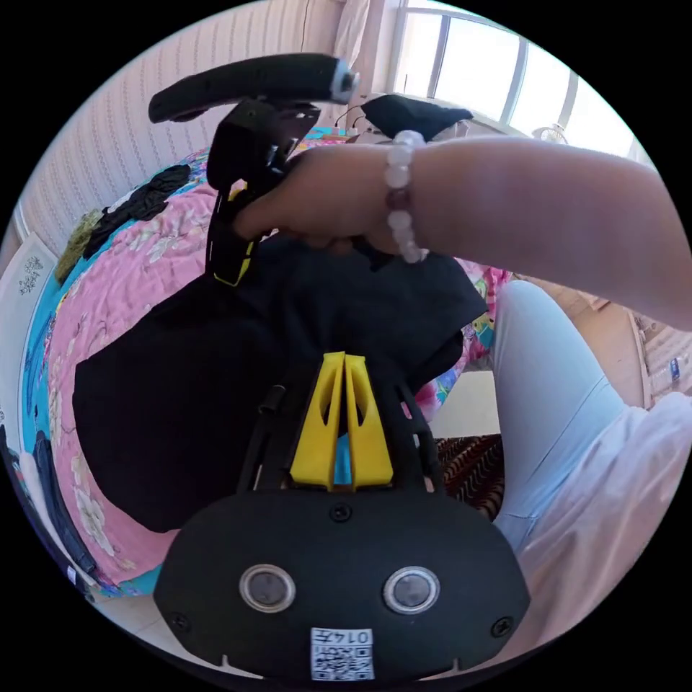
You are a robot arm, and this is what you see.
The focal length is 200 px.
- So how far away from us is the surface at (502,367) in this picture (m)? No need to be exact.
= 0.32
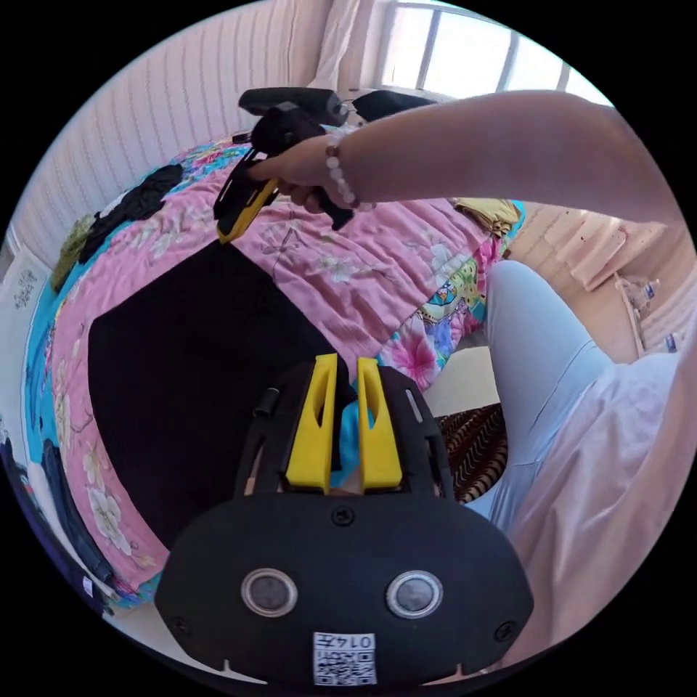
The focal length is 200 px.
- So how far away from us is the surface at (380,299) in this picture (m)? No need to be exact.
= 0.29
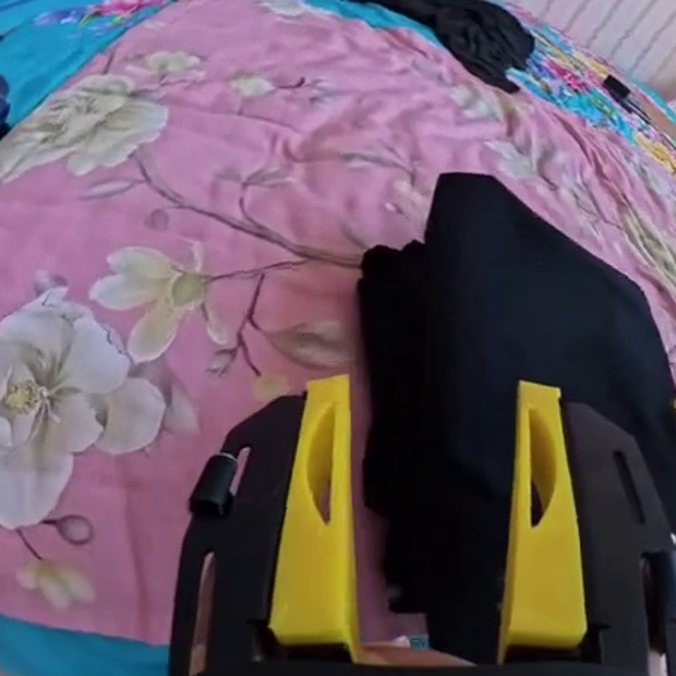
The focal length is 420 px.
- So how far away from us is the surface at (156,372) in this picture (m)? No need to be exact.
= 0.25
